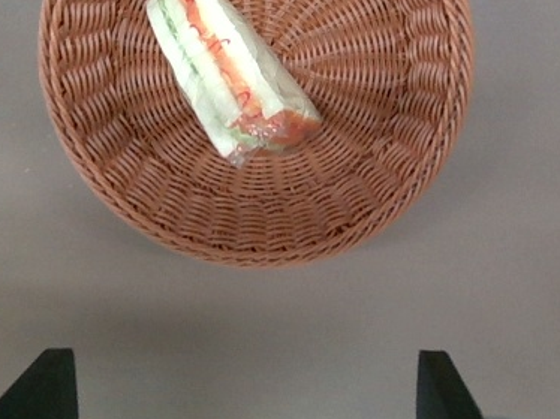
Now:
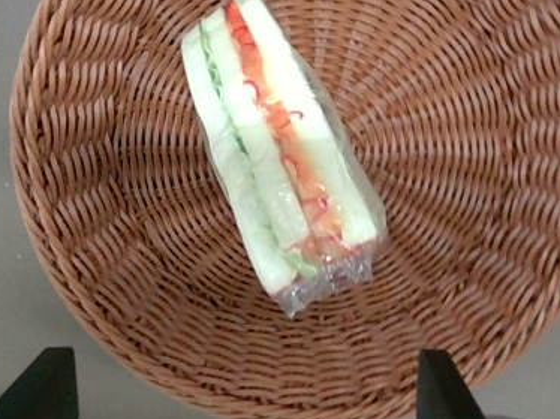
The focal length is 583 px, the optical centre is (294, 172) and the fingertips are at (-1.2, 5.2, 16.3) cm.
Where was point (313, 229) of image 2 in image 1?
[244, 111]
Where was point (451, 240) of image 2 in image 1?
[374, 112]
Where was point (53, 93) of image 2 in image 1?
[66, 61]
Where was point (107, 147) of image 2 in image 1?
[112, 93]
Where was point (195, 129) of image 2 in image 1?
[169, 68]
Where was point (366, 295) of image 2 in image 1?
[320, 165]
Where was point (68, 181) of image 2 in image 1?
[90, 122]
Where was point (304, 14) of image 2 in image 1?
out of view
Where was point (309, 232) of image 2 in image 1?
[241, 114]
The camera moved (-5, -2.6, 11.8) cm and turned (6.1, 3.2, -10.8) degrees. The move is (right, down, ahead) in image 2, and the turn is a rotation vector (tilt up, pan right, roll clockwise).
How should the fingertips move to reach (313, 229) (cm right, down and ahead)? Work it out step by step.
Match in image 1: (244, 111)
Lens distortion: small
Corrected for the turn = (244, 111) rotated by (-6.1, -3.2, 10.8) degrees = (218, 161)
Disparity in x = 218 − 313 = -95 px
Pixels from centre = 218 − 294 = -76 px
Depth = (focal length × move right − pixels from centre × move ahead) ÷ disparity = (583 × (-5) − (-76) × 11.8) ÷ (-95) = (-2915 − (-896.8)) ÷ (-95) = -2018.2 ÷ (-95) = 21.2 cm
Right of the camera = (x − centre x) × depth ÷ focal length = (313 − 294) × 21.2 ÷ 583 = 0.7 cm
Down from the camera = (y − centre y) × depth ÷ focal length = (229 − 172) × 21.2 ÷ 583 = 2.1 cm
From the fingertips = (right, down, depth) − fingertips = (0.7, 2.1, 21.2) − (-1.2, 5.2, 16.3) = (1.9, -3.1, 4.9) cm
Would closing now pinch that exact spot? no
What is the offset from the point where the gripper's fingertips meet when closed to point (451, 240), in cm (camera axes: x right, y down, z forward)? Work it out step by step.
Match in image 1: (374, 112)
Lens distortion: small
Corrected for the turn = (374, 112) rotated by (-6.1, -3.2, 10.8) degrees = (345, 187)
Disparity in x = 345 − 451 = -106 px
Pixels from centre = 345 − 294 = 51 px
Depth = (focal length × move right − pixels from centre × move ahead) ÷ disparity = (583 × (-5) − 51 × 11.8) ÷ (-106) = (-2915 − 601.8) ÷ (-106) = -3516.8 ÷ (-106) = 33.2 cm
Right of the camera = (x − centre x) × depth ÷ focal length = (451 − 294) × 33.2 ÷ 583 = 8.9 cm
Down from the camera = (y − centre y) × depth ÷ focal length = (240 − 172) × 33.2 ÷ 583 = 3.9 cm
From the fingertips = (right, down, depth) − fingertips = (8.9, 3.9, 33.2) − (-1.2, 5.2, 16.3) = (10.1, -1.3, 16.9) cm
Would closing now pinch that exact spot? no
